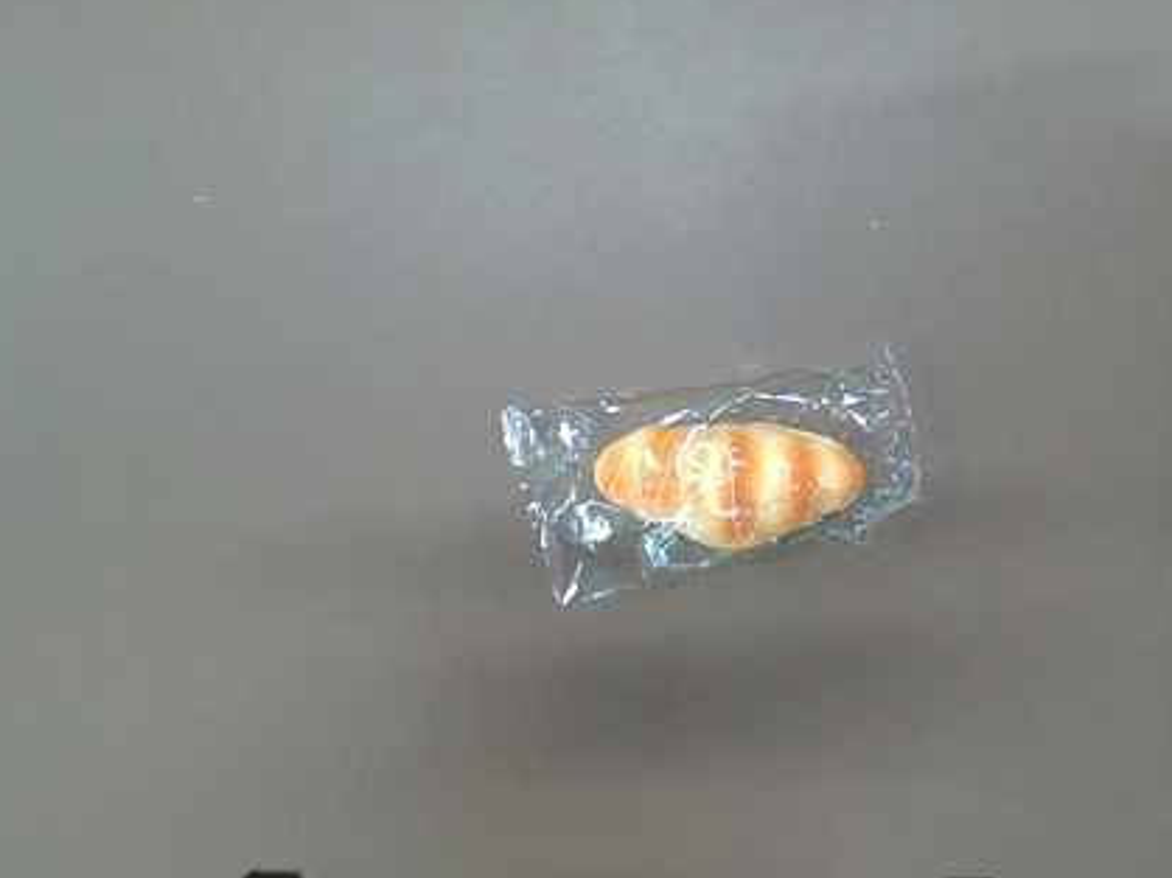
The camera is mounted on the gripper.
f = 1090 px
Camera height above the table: 55.2 centimetres
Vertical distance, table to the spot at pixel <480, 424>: 0.0 centimetres
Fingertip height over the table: 40.0 centimetres
